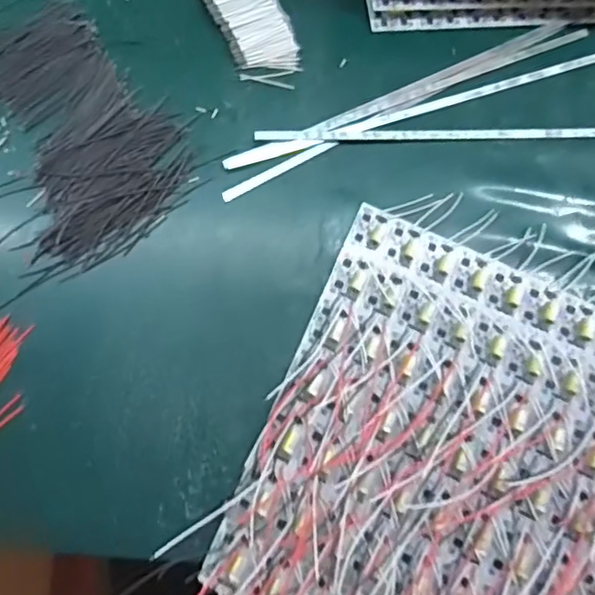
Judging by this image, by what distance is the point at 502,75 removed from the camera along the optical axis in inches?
16.62

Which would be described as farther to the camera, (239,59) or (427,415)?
(239,59)

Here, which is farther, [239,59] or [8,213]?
[239,59]

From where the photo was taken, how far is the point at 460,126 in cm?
41.3

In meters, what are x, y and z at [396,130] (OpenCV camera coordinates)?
(0.065, -0.118, 0.399)

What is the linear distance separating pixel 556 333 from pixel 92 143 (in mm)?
318

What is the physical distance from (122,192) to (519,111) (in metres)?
0.287

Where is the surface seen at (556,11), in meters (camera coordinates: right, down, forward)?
(0.193, -0.221, 0.450)

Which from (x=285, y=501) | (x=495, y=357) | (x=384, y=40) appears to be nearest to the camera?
(x=285, y=501)

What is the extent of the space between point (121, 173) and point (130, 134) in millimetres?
31

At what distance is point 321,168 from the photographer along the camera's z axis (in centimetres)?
38.7

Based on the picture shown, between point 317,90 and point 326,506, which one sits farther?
point 317,90

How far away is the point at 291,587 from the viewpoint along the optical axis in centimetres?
32.2

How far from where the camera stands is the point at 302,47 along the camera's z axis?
40.7 cm

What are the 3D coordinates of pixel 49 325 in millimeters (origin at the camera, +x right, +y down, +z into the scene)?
(-154, 17, 331)

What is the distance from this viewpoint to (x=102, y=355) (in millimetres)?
333

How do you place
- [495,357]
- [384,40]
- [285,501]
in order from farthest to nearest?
[384,40] → [495,357] → [285,501]

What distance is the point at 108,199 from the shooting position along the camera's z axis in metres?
0.352

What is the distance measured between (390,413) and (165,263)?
6.37 inches

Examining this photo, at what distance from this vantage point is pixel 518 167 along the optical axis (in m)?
0.408

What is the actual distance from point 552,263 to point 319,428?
0.628 feet

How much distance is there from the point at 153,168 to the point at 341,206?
0.129 meters

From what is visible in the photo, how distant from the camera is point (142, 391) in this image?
0.334 m
